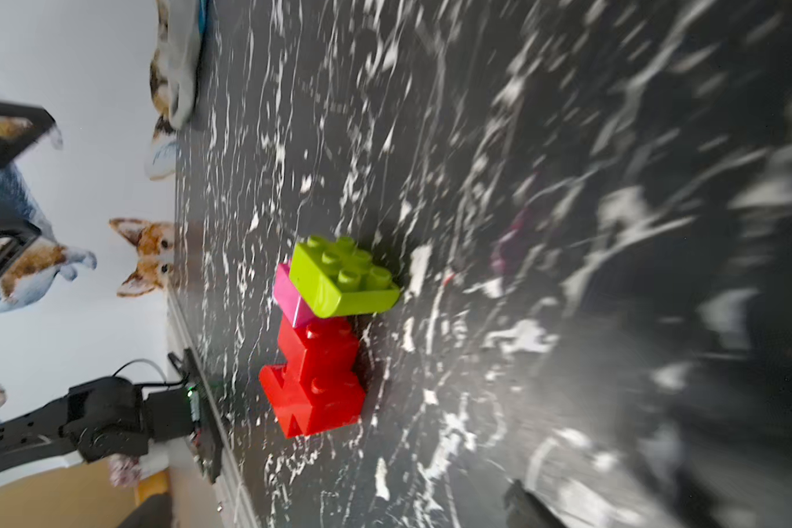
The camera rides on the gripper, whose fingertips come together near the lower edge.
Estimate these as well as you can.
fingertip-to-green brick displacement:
left 2mm, up 19mm, forward 84mm
